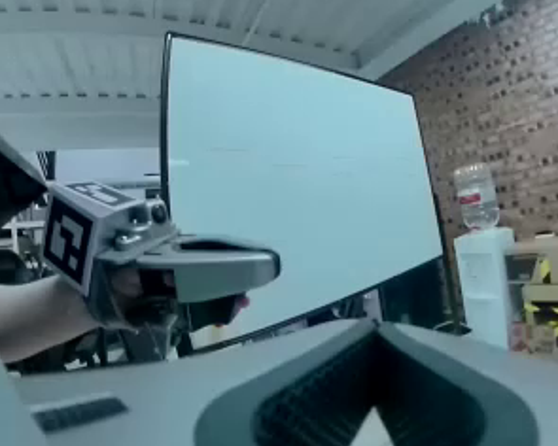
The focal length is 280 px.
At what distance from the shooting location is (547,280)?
951 millimetres

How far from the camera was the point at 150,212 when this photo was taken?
0.261 metres

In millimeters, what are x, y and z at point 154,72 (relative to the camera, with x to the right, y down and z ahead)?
(-1417, -1516, 2872)

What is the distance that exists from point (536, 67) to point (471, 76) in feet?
1.341

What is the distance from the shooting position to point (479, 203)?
1254 mm

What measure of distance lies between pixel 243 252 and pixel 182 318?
3.42 inches

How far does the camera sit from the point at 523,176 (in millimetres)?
1201

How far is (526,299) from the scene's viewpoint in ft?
3.563

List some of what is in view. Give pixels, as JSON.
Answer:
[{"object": "big white board", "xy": [294, 193]}]

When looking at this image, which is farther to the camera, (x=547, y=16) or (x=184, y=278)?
(x=547, y=16)

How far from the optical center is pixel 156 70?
2.854 meters

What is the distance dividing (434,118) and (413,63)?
0.443 meters

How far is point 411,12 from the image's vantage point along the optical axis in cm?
154.4

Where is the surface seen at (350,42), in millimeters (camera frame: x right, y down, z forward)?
(549, -1576, 2143)

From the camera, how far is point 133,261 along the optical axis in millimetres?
219

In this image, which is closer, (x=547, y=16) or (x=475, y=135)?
(x=547, y=16)

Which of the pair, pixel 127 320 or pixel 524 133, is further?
pixel 524 133

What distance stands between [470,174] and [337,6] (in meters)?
1.955
